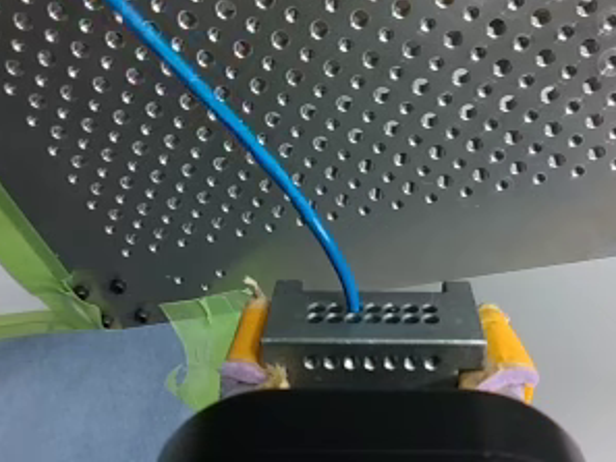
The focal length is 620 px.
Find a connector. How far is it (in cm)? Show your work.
Pixel: (370, 324)
Opposite edges: (264, 333), (484, 335)
Span in the image = √((484 - 264)² + (335 - 333)²) = 220 px
True span ≈ 4.1 cm
Distance = focal length · true span / span in the image = 620 · 4.1 / 220 = 11.6 cm
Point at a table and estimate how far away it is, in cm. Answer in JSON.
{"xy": [546, 90], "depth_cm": 31.4}
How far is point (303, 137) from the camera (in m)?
0.337
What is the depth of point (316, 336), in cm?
11.5
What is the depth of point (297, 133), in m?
0.339
